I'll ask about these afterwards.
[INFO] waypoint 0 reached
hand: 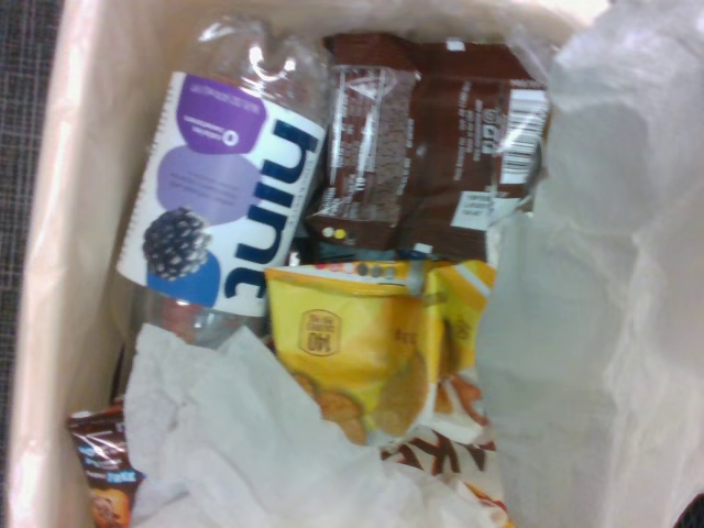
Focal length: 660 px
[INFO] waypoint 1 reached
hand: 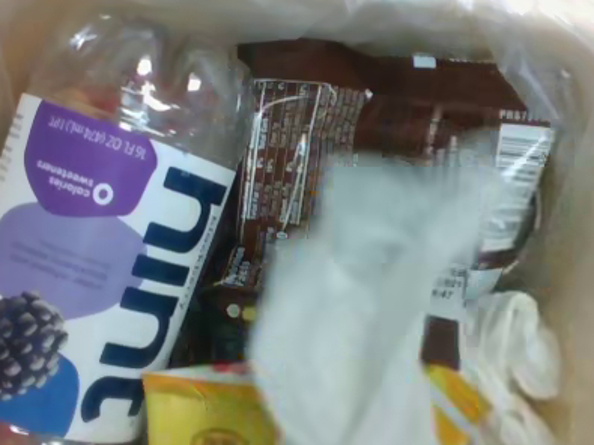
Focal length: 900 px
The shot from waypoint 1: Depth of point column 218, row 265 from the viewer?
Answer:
~30.5 cm
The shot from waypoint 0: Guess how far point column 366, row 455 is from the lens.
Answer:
~26.9 cm
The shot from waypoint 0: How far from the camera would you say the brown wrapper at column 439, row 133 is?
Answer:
~30.4 cm
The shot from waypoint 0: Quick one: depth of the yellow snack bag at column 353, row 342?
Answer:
~28.6 cm
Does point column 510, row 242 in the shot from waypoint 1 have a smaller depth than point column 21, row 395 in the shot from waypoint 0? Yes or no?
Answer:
no
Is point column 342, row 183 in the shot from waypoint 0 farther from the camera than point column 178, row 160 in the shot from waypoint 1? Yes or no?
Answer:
yes
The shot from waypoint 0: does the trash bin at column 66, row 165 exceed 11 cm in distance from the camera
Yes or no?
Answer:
yes
